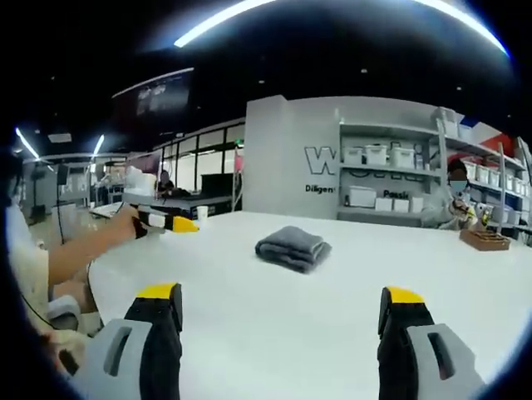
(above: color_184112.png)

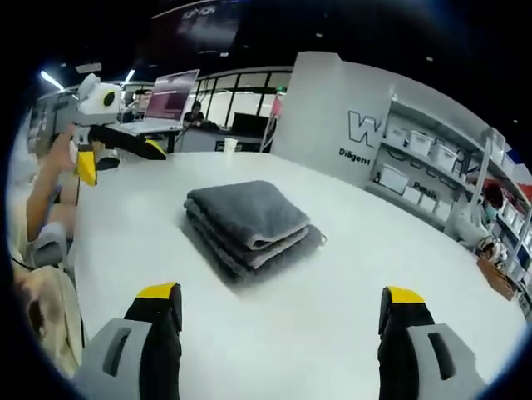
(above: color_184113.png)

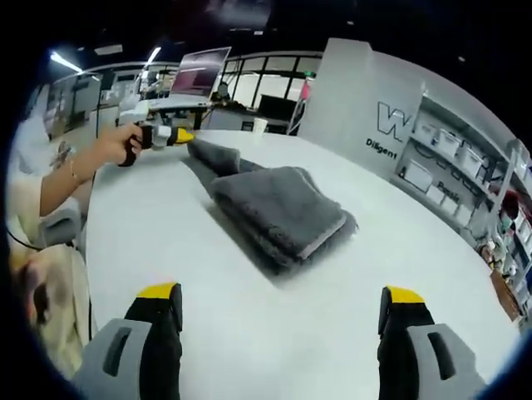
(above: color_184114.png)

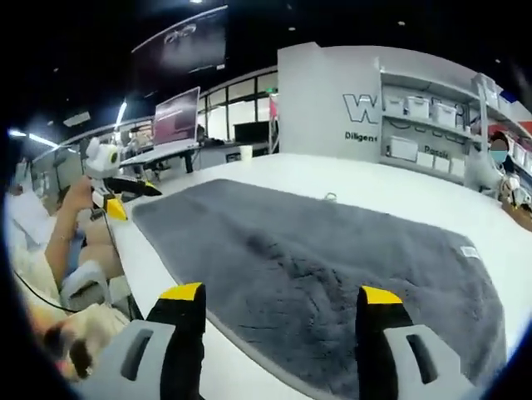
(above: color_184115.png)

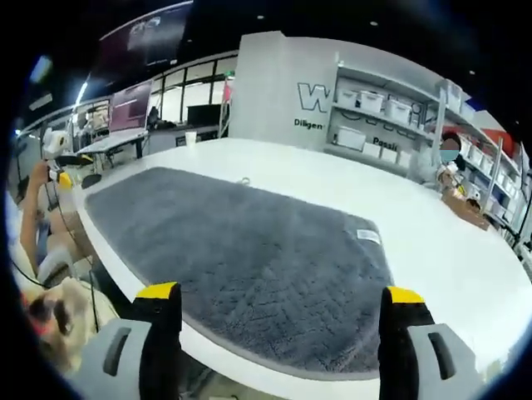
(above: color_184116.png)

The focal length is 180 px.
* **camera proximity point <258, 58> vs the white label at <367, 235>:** The white label at <367, 235>.
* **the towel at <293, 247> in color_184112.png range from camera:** 0.47m.
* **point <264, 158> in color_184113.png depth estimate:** 1.04m.
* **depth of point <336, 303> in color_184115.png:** 0.14m.
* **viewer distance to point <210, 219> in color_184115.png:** 0.30m.
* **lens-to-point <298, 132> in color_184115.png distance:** 2.74m.
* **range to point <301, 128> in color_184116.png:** 2.63m.
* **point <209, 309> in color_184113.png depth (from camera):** 0.15m.
